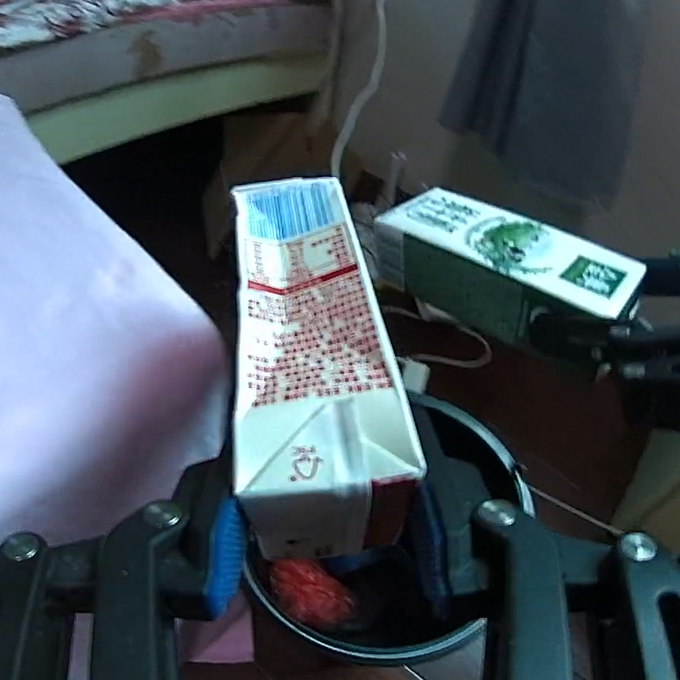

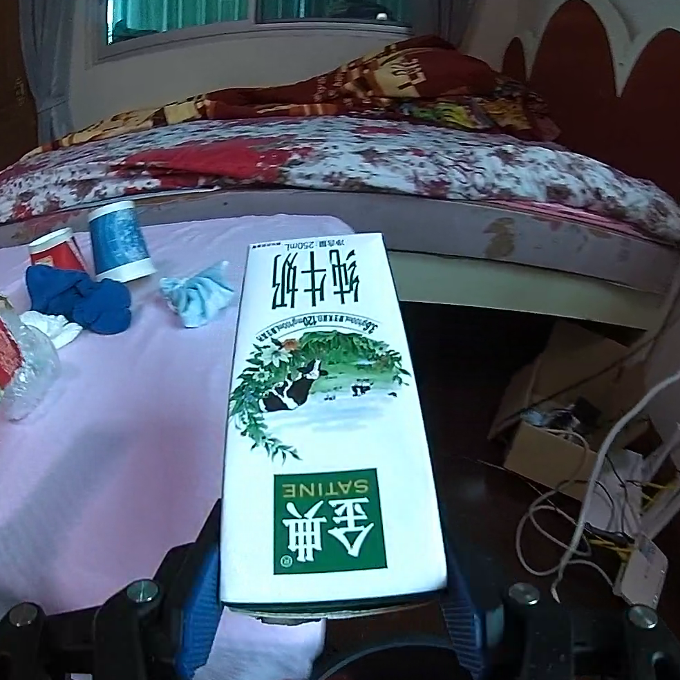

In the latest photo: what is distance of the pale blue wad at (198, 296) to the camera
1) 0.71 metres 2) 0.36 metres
2
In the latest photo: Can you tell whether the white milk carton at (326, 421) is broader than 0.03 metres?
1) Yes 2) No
1
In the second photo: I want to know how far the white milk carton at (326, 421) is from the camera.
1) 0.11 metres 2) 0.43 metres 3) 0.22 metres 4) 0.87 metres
1
